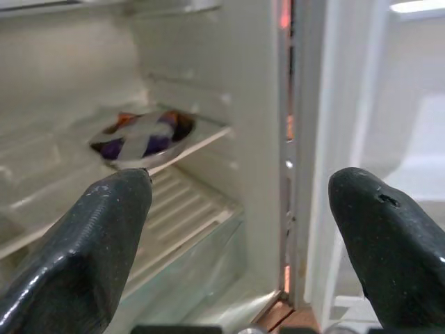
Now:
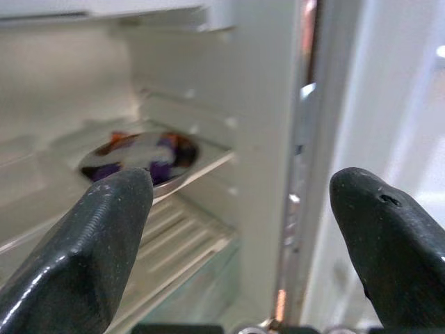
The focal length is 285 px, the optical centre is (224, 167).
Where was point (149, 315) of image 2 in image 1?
[157, 276]
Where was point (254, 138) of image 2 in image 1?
[247, 112]
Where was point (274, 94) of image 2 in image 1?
[260, 68]
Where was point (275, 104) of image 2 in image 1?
[262, 77]
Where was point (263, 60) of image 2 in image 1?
[248, 36]
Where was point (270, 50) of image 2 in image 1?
[252, 26]
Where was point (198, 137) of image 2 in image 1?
[198, 115]
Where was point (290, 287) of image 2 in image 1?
[292, 256]
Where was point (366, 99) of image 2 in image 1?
[338, 64]
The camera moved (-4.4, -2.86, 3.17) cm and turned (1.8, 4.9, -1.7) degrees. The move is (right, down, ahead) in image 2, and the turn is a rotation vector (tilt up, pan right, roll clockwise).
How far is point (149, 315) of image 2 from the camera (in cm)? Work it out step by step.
Match in image 1: (157, 276)
Lens distortion: small
With the camera's turn undone = (157, 276) rotated by (-1.8, -4.9, 1.7) degrees = (126, 287)
Parallax in y = 287 - 315 = -28 px
Pixels from centre = 287 - 167 = 120 px
Depth = (focal length * move down - pixels from centre * move ahead) / parallax = (285 * (-2.86) - 120 * 3.17) / (-28) = (-815.1 - 380.4) / (-28) = -1195.5 / (-28) = 42.7 cm
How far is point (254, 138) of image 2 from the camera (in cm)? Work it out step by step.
Match in image 1: (247, 112)
Lens distortion: small
With the camera's turn undone = (247, 112) rotated by (-1.8, -4.9, 1.7) degrees = (224, 122)
Parallax in x = 224 - 254 = -30 px
Pixels from centre = 224 - 224 = 0 px
Depth = (focal length * move right - pixels from centre * move ahead) / parallax = (285 * (-4.4) - 0 * 3.17) / (-30) = (-1254 - 0) / (-30) = -1254 / (-30) = 41.8 cm
